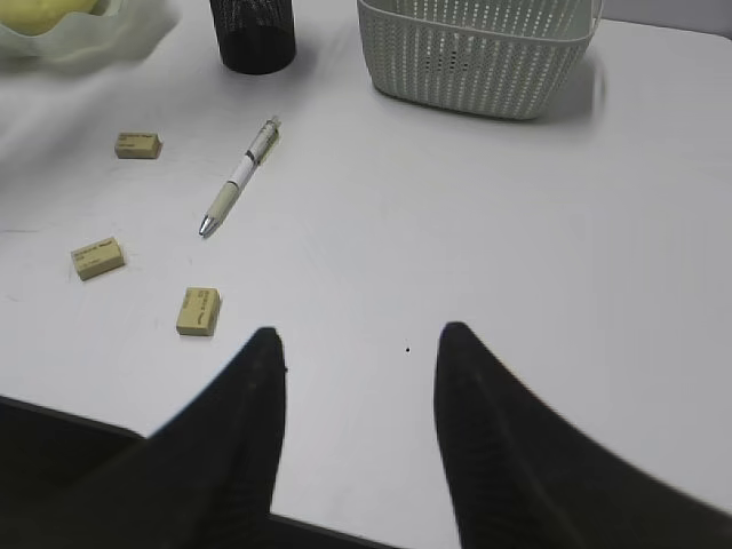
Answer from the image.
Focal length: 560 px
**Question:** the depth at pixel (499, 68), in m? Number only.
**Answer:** 0.455

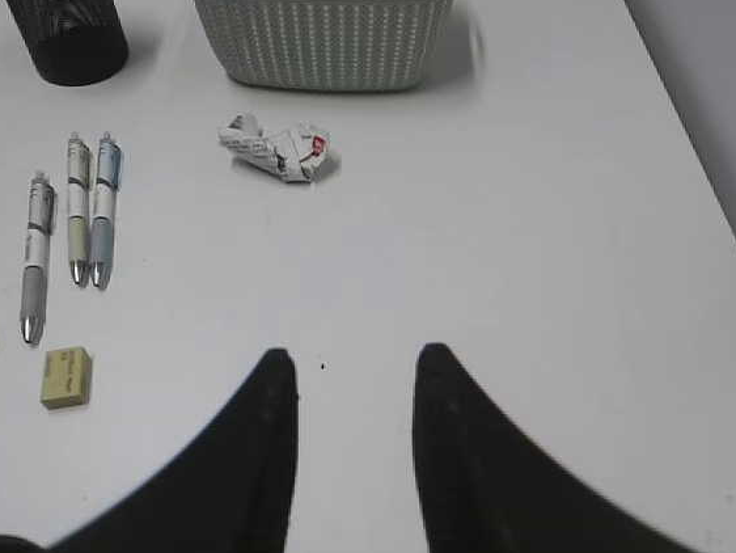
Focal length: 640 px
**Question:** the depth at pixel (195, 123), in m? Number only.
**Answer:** 0.484

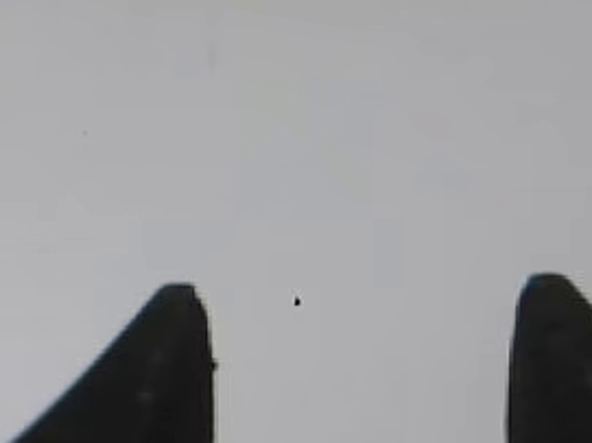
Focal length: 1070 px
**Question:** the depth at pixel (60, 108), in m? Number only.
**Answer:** 0.412

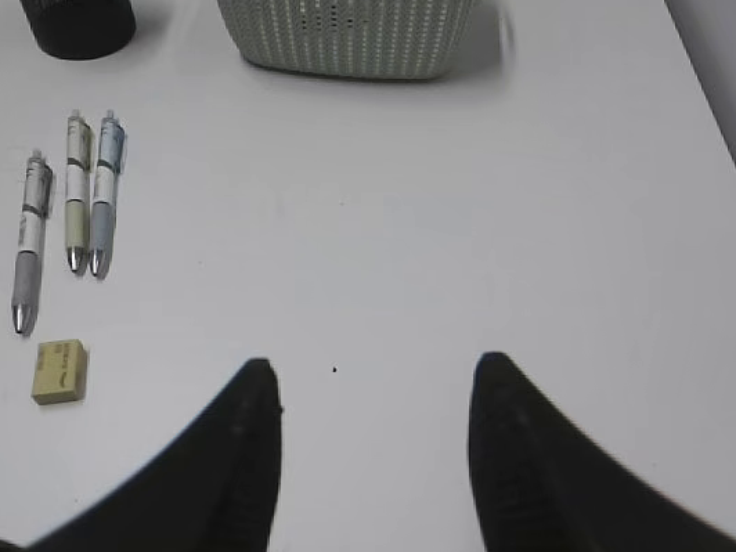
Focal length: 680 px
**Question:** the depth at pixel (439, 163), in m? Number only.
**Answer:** 0.457

